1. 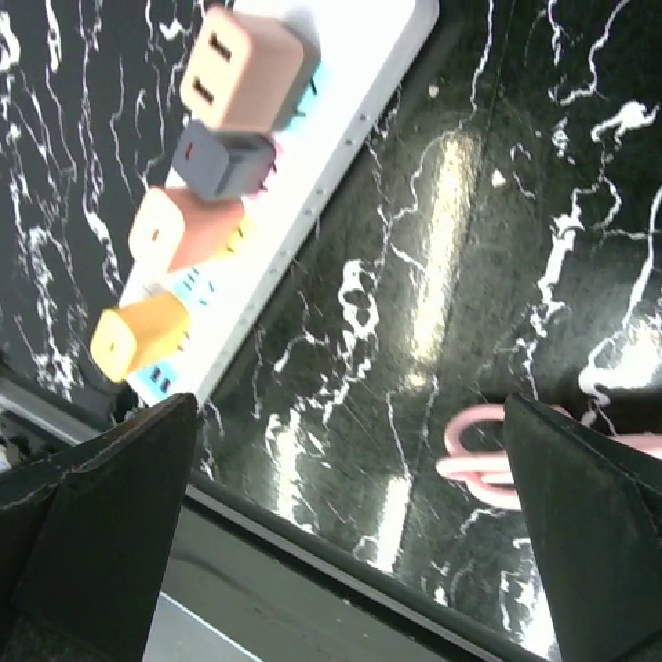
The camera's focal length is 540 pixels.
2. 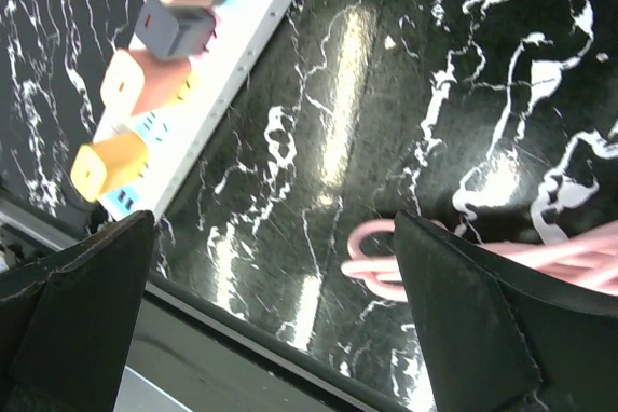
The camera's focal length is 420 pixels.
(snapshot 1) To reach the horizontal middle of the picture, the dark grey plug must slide right.
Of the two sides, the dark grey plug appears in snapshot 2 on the left.
